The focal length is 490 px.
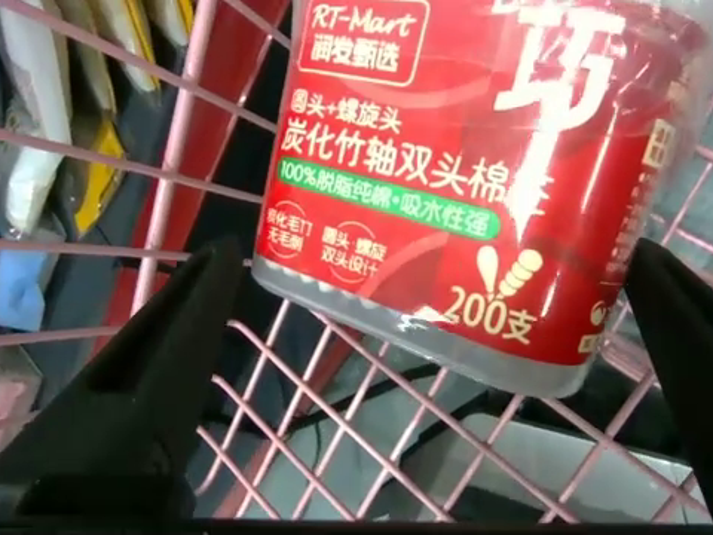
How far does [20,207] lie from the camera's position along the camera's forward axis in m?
0.415

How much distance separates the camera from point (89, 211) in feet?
1.420

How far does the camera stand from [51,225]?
1.467 feet

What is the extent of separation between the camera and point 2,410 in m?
0.541

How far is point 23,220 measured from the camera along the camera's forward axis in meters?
0.421

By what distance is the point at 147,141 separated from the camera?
0.375 m
